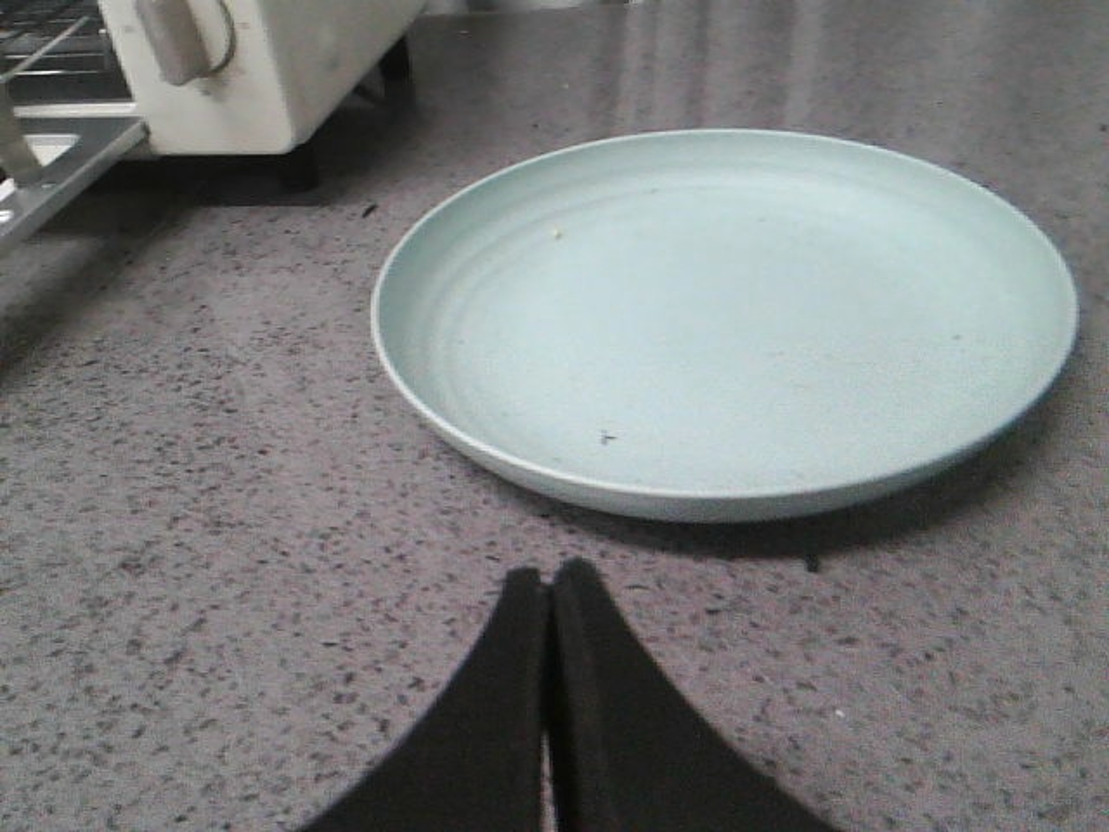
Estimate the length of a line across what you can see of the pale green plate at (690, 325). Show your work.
Actual size ≈ 18.7 cm
Opposite edges: (373, 325), (1075, 325)
Size in pixels = 1075 - 373 = 702 px
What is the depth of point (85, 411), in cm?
26.8
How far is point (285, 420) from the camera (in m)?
0.258
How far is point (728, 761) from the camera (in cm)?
6.9
